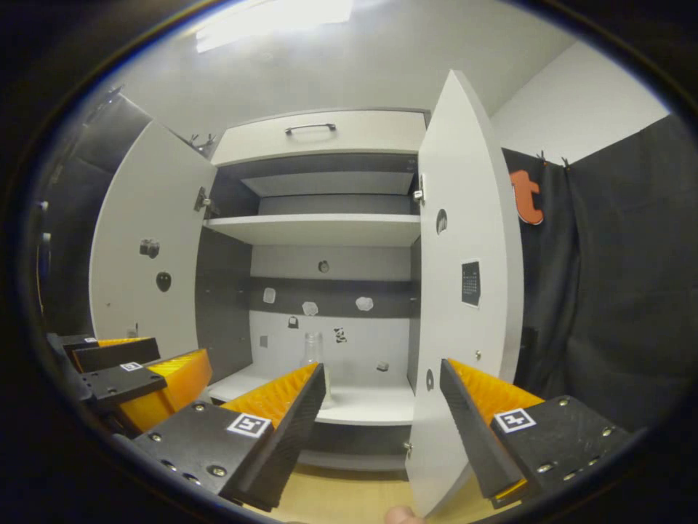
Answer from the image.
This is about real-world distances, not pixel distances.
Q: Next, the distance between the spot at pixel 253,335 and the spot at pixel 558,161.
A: 1643mm
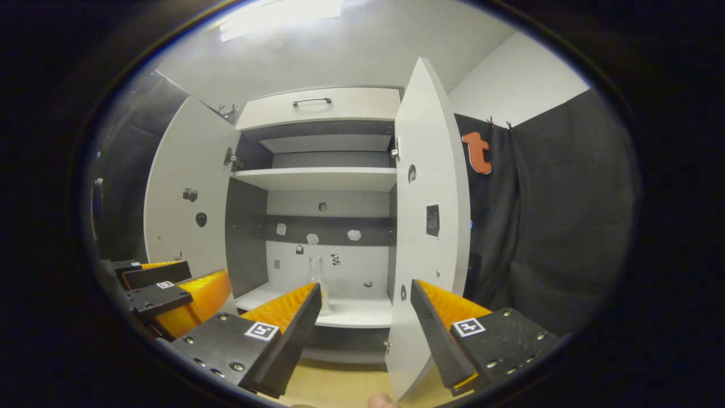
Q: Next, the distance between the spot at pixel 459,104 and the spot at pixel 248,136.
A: 1768mm
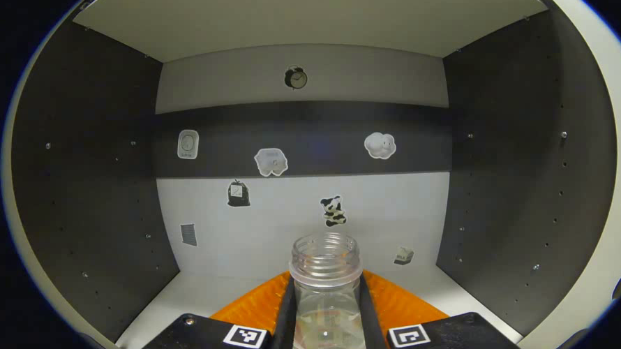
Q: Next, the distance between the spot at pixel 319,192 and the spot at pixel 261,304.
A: 212mm
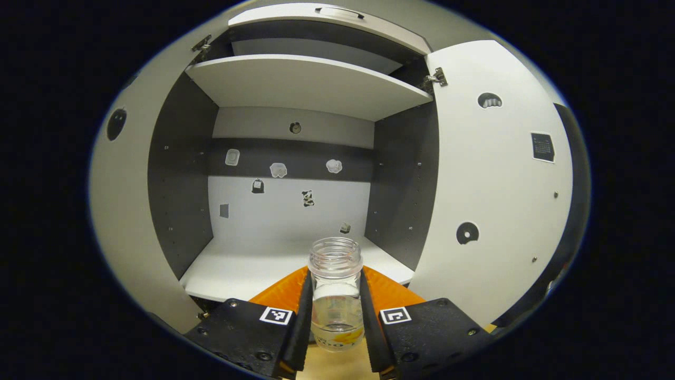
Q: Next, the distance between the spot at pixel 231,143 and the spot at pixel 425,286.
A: 574mm
